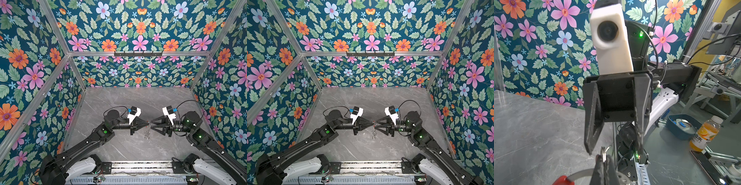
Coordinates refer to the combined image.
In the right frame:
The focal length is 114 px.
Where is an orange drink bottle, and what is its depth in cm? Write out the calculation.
Location: (705, 134)
Edges: (692, 149), (719, 118)
Size in the image = √((719 - 692)² + (149 - 118)²) = 41 px
Real size ≈ 20.6 cm
Depth = focal length · real size / size in the image = 114 · 20.6 / 41 = 57.3 cm
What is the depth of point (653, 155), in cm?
53.0
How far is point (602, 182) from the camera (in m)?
0.07
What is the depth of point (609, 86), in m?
0.16
